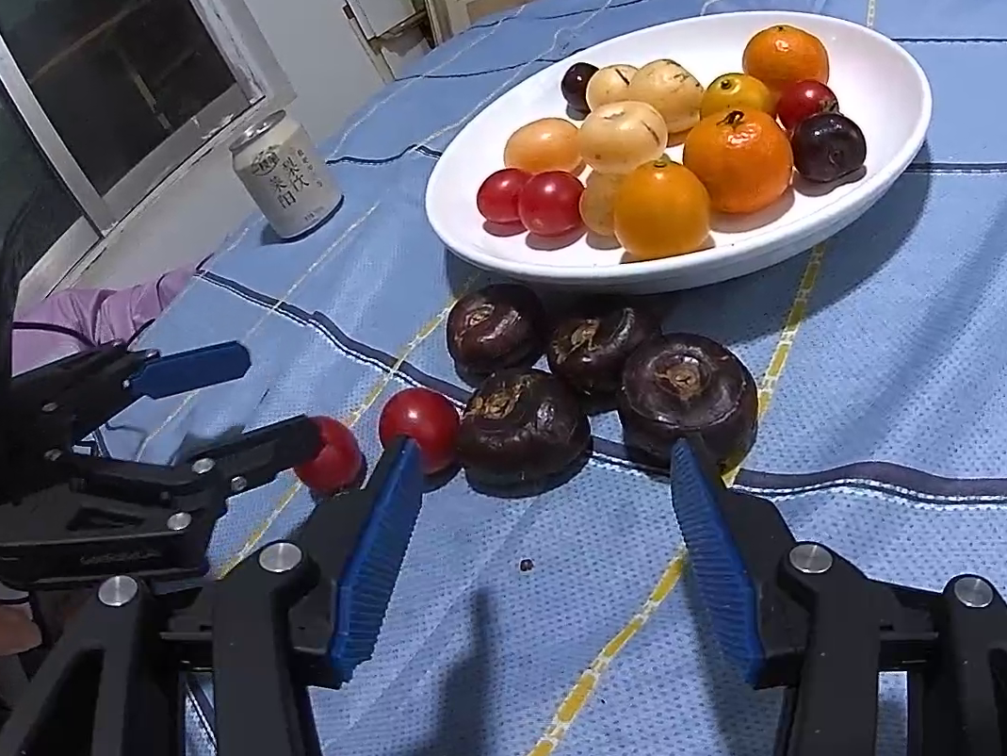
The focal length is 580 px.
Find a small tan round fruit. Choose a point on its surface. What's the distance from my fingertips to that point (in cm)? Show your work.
Where the fingertips would meet: pixel (553, 460), depth ~ 12.9 cm
Small tan round fruit: pixel (621, 135), depth ~ 26.2 cm
Ahead = object depth - fingertip depth = 26.2 - 12.9 = 13.3 cm
Right of the fingertips ~ 3.3 cm
Down from the fingertips ~ -11.3 cm
Total distance = sqrt(ahead**2 + right**2 + down**2) = sqrt(13.3**2 + 3.3**2 + (-11.3)**2) = 17.8 cm
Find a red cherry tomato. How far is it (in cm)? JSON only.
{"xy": [422, 416], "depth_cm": 19.2}
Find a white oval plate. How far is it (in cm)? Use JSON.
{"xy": [877, 84], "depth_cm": 24.3}
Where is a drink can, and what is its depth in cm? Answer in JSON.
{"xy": [275, 160], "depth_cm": 39.0}
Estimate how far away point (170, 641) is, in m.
0.060
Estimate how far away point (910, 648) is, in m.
0.062
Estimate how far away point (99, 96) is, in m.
1.029
